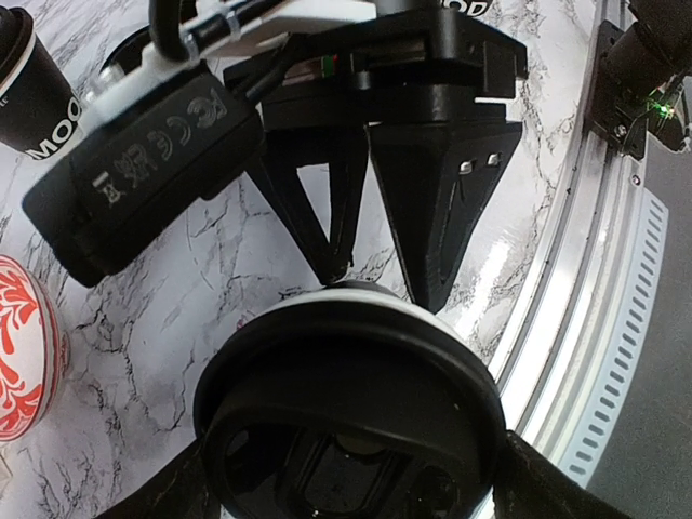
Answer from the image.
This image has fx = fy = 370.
Which is the closer of the two, point x=421, y=67 or point x=638, y=257? Use a full sentence.
The nearer to the camera, of point x=421, y=67 and point x=638, y=257, is point x=421, y=67.
Is it point x=51, y=106 or point x=464, y=214 that's farther from the camera? Use a full sentence.
Ranking point x=51, y=106 and point x=464, y=214 by depth, the farther comes out as point x=51, y=106.
Estimate how far from the lens point x=544, y=486 is. In inches, please. Use a full sentence.
From the viewpoint of this photo, point x=544, y=486 is 2.4 in away.
At what distance from the camera does point x=430, y=91 appear, in inches? Use a full sentence.
Looking through the camera, point x=430, y=91 is about 3.0 in away.
If you measured straight from point x=430, y=91 to point x=424, y=300 with a ruler, what would you get, in inches? Use a full sentence.
The straight-line distance between point x=430, y=91 and point x=424, y=300 is 2.8 in.
What's the depth of point x=424, y=300 in this frame, in inches? Use a full sentence.
Point x=424, y=300 lies at roughly 5.0 in from the camera.
What's the straight distance from point x=51, y=106 over to point x=464, y=214, in inches? Use a full sentence.
The estimated distance from point x=464, y=214 to point x=51, y=106 is 11.1 in.
